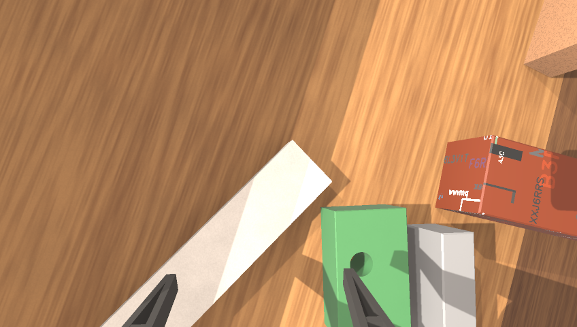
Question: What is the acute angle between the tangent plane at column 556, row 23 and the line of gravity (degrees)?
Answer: 0

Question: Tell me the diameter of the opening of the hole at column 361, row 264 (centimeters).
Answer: 1.3

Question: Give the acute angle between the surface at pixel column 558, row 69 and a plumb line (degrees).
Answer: 0

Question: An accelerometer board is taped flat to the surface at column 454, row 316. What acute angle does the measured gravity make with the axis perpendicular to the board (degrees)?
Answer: 0

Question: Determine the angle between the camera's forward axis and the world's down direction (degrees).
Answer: 10

